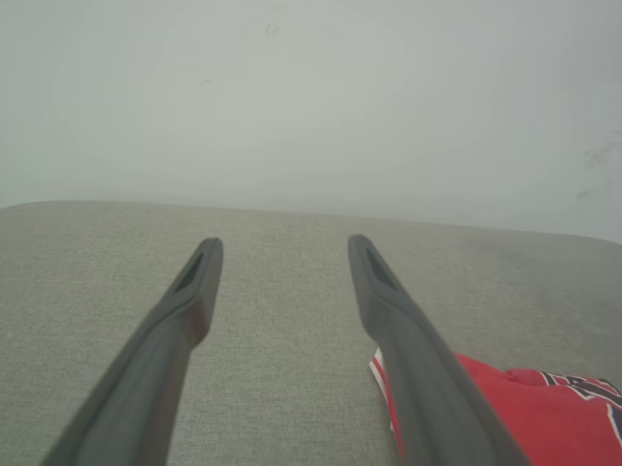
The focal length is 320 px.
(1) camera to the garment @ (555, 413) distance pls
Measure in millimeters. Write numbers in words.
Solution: Two hundred thirty millimetres
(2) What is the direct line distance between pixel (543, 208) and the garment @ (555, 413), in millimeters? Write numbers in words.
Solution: Six hundred sixty-three millimetres
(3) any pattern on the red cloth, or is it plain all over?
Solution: It's mostly plain red, with some black and white striped areas.
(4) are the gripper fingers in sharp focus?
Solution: No, they're blurry
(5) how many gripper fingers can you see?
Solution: Two
